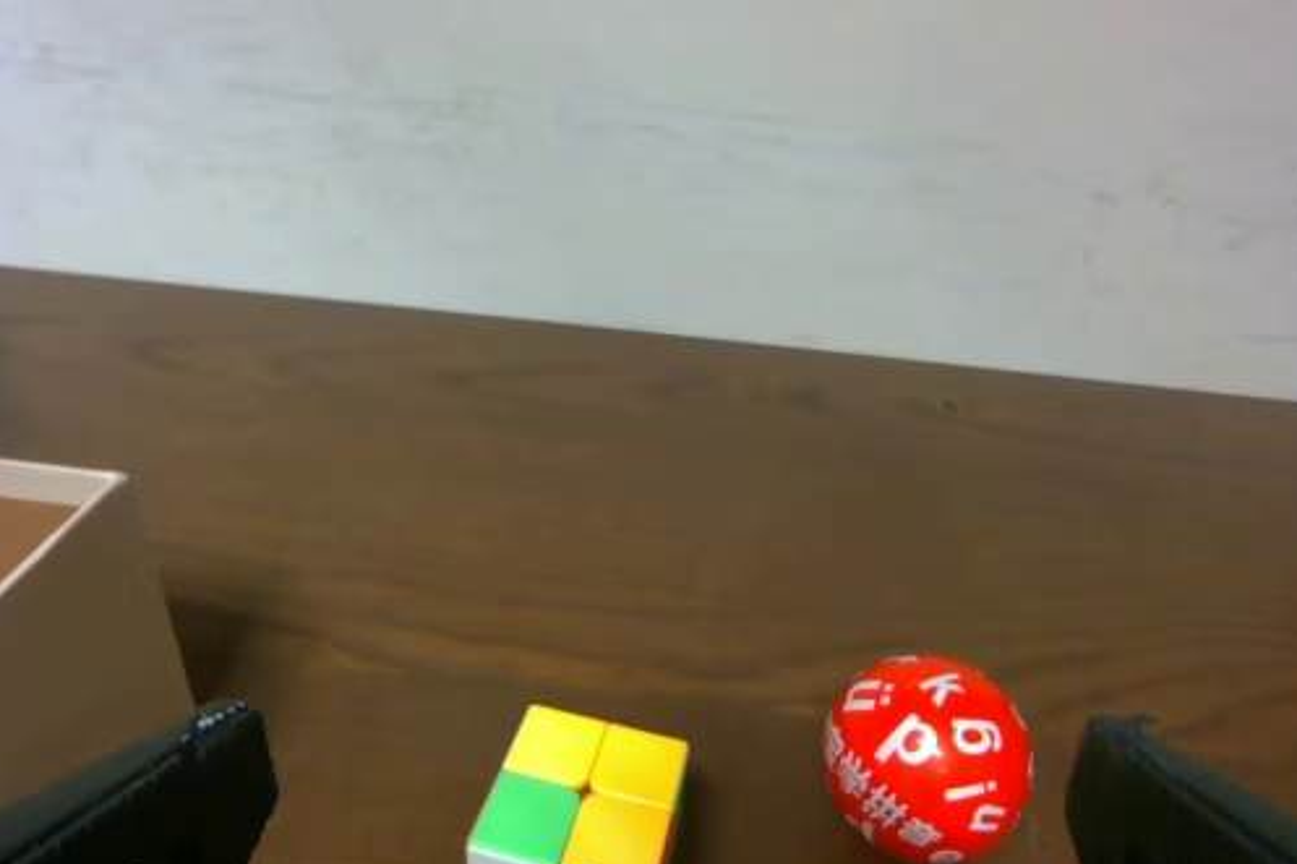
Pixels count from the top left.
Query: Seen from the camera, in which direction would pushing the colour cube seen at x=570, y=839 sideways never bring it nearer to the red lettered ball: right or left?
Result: left
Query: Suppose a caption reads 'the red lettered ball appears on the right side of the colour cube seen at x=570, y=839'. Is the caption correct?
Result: yes
